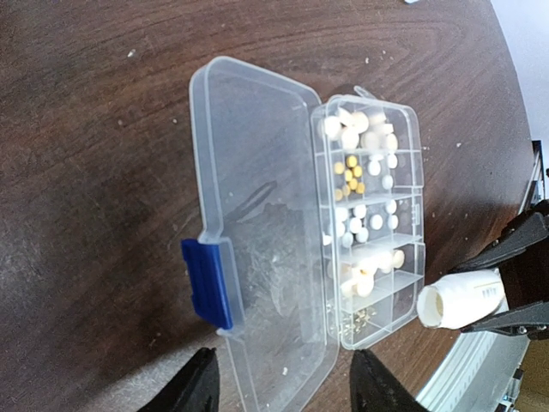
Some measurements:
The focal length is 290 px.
[request] What is the depth value of the point at (191, 171)? (in inches) Answer in a sentence.
[reply] The point at (191, 171) sits about 4.2 inches away.
[request] How far off is the point at (366, 202) from whoever took this picture? (in inches) Answer in a sentence.
[reply] It's 5.8 inches away.
[request] The point at (165, 271) — depth? (in inches) Tell me briefly.
[reply] Roughly 4.1 inches.
[request] How far from the camera would you say the point at (184, 195) is? (in inches) Answer in a sentence.
[reply] It's roughly 4.2 inches from the lens.
[request] How far do you reckon the point at (184, 195) is from the point at (165, 271)? (in inches) Answer in a sentence.
[reply] The distance is about 1.2 inches.
[request] Distance from the point at (191, 171) to the point at (366, 202)? (in inches) Tell me briefly.
[reply] About 3.5 inches apart.
[request] I want to know how far the point at (428, 87) is from the camera. (in inches) Tell me briefly.
[reply] Roughly 7.4 inches.
